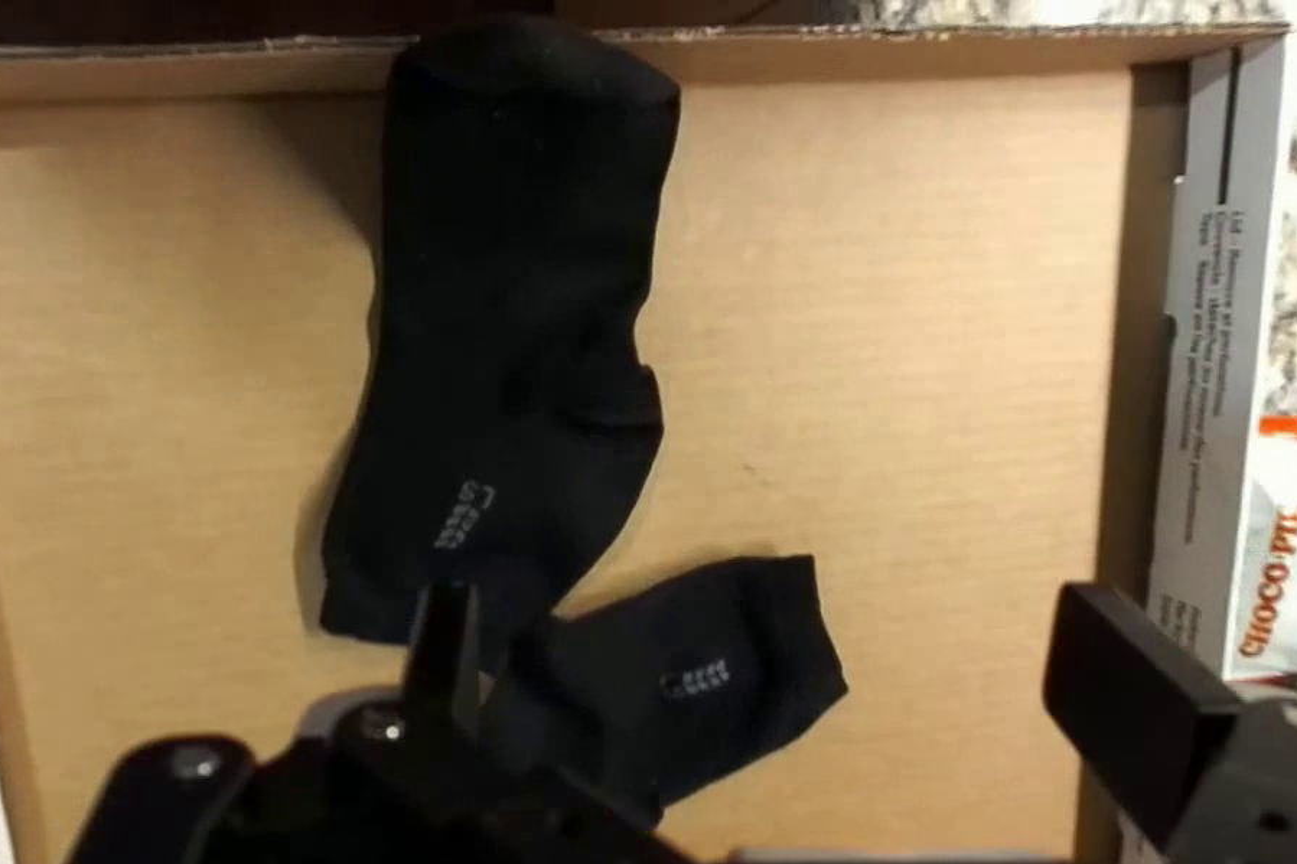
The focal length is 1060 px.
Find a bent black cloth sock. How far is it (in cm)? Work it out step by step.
Location: (512, 416)
Endpoints: (381, 322), (637, 359)
Size in pixels = √((637 - 381)² + (359 - 322)²) = 259 px
True size ≈ 7.7 cm
Depth = focal length × true size / size in pixels = 1060 × 7.7 / 259 = 31.5 cm
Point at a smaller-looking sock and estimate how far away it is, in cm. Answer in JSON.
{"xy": [660, 690], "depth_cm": 34.7}
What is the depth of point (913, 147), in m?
0.33
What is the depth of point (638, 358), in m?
0.33
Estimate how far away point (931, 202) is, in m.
0.33
